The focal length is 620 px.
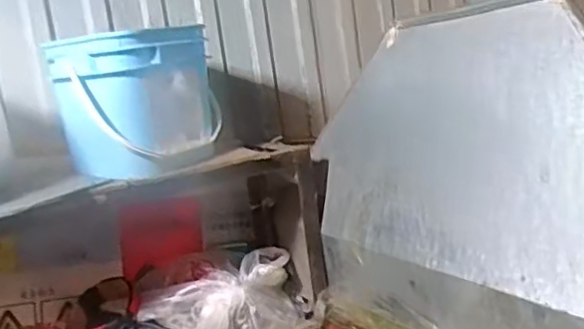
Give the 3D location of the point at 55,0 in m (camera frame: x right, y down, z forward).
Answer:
(-0.427, -0.296, 1.128)

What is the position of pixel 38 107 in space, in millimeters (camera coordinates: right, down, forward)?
(-471, -106, 1160)

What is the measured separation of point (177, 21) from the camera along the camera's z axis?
3.934ft

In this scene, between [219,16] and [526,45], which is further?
[219,16]

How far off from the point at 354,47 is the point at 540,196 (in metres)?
0.771

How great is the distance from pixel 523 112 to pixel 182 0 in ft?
2.416

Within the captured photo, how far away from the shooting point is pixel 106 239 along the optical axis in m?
1.105

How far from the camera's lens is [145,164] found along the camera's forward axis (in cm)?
116.4

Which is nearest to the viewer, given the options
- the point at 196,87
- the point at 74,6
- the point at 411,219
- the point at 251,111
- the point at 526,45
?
the point at 526,45

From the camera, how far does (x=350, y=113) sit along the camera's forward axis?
3.433 feet

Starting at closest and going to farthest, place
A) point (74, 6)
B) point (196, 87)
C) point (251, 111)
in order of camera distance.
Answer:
point (196, 87)
point (74, 6)
point (251, 111)

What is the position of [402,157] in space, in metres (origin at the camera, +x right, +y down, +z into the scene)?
(0.159, -0.011, 0.903)

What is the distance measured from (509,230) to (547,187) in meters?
0.064

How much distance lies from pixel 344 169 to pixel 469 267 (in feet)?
1.110

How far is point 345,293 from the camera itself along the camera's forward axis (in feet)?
3.383

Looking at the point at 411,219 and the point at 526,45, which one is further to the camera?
the point at 411,219

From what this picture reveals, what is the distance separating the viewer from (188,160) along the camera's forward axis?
3.229ft

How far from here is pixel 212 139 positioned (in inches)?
40.50

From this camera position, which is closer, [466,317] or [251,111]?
[466,317]

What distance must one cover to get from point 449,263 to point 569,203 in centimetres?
17.6

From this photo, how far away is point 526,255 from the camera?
2.179 feet

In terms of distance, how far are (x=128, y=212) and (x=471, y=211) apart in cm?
62.0

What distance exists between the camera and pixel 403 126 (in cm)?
92.6
